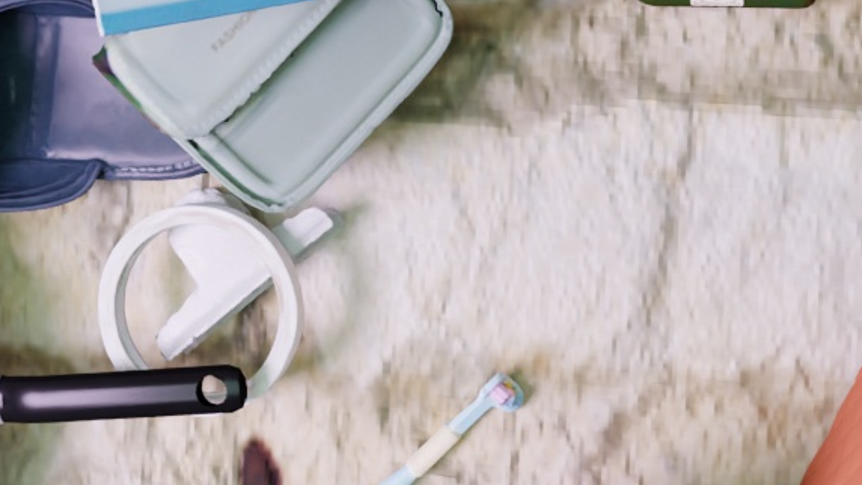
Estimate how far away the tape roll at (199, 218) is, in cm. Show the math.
Endpoints: (97, 301), (302, 301)
Actual size ≈ 9.0 cm
Size in pixels = 302 - 97 = 205 px
Focal length ≈ 1380 px
Distance from the camera = focal length * actual size / size in pixels = 1380 * 9.0 / 205 = 60.6 cm
